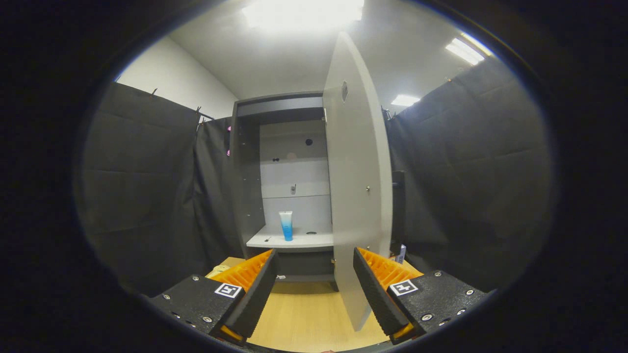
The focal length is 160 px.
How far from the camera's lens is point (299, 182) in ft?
2.624

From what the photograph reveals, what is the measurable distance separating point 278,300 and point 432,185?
1115 mm

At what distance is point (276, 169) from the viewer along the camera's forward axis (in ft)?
2.611

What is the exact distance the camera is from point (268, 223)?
786mm

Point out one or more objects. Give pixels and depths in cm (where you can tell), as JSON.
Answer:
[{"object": "tall cabinet", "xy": [282, 186], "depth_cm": 79.4}, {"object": "cabinet door", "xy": [358, 196]}, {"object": "pale wooden bench", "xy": [304, 318]}, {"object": "small tube", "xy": [285, 225], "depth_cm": 56.2}]

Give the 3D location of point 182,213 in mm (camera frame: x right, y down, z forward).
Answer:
(-934, 241, 788)

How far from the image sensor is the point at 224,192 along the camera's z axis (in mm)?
1017

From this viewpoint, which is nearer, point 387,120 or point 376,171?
point 376,171

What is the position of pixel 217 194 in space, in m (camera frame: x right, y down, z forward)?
(-0.728, 0.099, 1.000)

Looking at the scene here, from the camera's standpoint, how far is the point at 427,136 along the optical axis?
852 mm

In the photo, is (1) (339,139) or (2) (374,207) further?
(1) (339,139)

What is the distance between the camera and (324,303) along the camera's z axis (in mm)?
469

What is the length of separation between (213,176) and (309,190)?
765 millimetres

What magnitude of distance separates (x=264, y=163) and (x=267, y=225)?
1.194 ft

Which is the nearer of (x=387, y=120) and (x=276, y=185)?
(x=276, y=185)

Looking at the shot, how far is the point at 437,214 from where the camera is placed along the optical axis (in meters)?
0.783

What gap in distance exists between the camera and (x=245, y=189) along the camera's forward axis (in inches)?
22.99

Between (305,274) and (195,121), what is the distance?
4.941 ft
